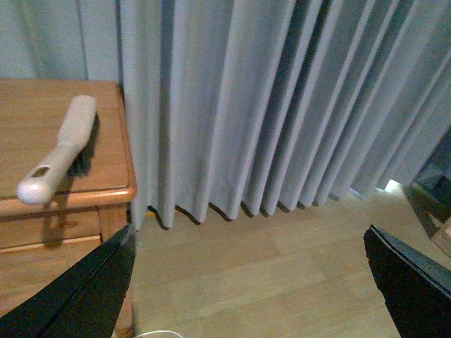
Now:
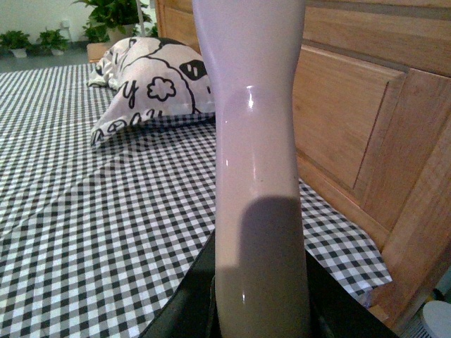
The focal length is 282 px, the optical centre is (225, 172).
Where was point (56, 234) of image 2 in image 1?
out of view
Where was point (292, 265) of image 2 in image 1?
on the gripper
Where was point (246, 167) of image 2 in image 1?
moved
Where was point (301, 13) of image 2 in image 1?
moved
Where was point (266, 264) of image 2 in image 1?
moved
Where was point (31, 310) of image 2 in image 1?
out of view
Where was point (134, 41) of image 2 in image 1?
out of view
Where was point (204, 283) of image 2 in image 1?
on the gripper
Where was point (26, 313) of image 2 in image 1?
out of view
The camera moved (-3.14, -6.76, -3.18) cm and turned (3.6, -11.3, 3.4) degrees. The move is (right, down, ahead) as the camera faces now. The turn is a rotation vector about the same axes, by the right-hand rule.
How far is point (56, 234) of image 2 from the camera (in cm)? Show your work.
Match in image 1: out of view, so can't triangulate
Depth by eye ≈ 44.7 cm
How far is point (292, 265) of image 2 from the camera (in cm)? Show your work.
Match in image 1: it moves with the camera, so can't triangulate
Depth by eye ≈ 6.8 cm
